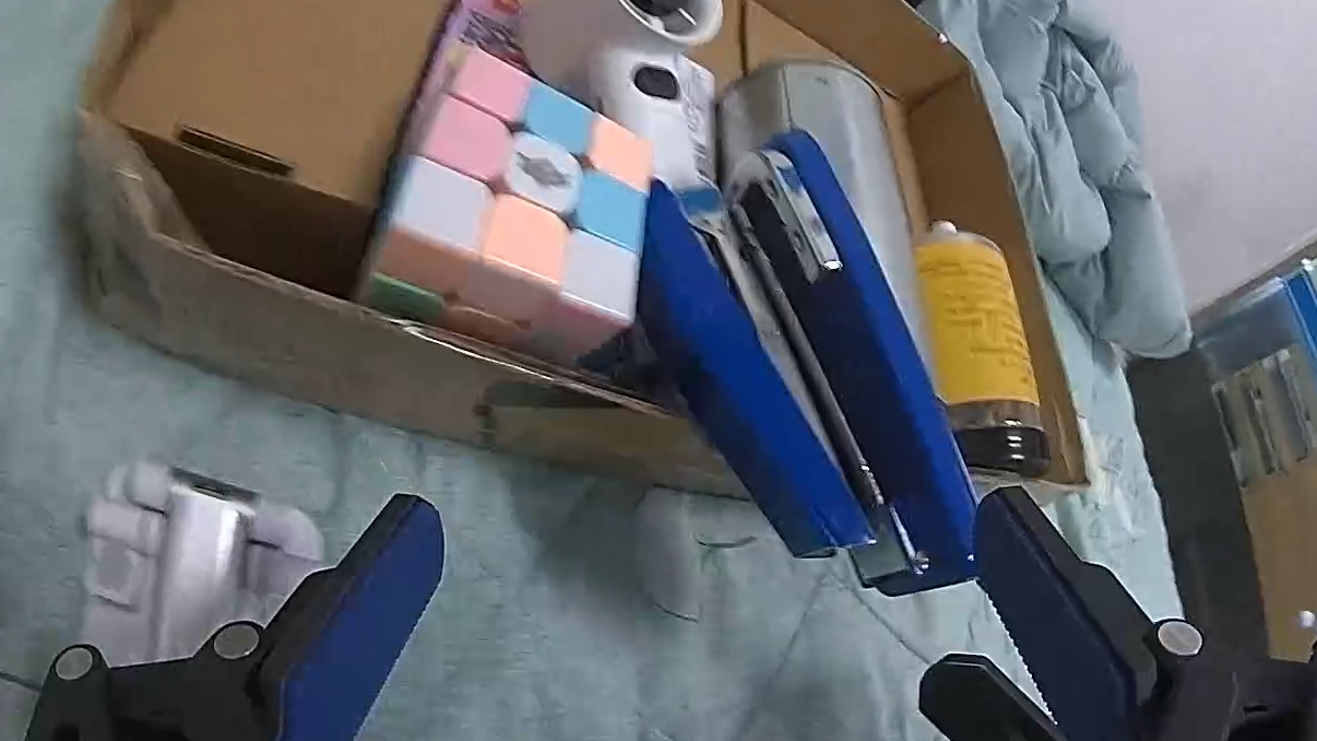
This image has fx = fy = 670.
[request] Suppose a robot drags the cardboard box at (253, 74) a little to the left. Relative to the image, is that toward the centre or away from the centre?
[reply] away from the centre
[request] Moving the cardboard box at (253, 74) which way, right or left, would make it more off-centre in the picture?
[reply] left
